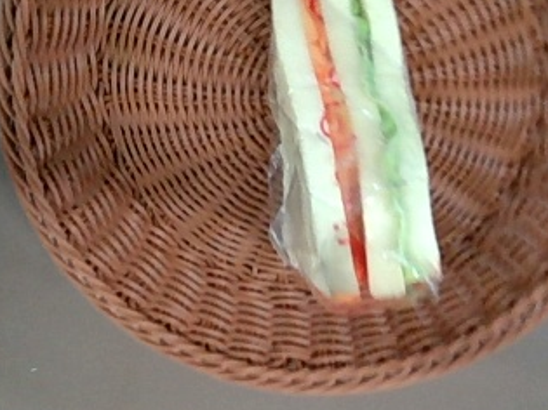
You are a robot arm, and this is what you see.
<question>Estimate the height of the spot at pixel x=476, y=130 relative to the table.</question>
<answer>1.5 centimetres</answer>
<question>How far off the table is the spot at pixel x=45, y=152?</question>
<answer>4.2 centimetres</answer>
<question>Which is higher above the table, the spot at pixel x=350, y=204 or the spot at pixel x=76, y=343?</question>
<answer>The spot at pixel x=350, y=204</answer>
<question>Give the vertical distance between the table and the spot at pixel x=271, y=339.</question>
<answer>3.8 centimetres</answer>
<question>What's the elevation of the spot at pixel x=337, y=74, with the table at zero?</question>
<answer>6.8 centimetres</answer>
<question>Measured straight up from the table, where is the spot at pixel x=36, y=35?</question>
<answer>4.2 centimetres</answer>
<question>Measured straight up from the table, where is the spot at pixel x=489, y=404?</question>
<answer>0.0 centimetres</answer>
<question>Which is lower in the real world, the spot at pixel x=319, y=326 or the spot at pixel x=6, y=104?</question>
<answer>The spot at pixel x=319, y=326</answer>
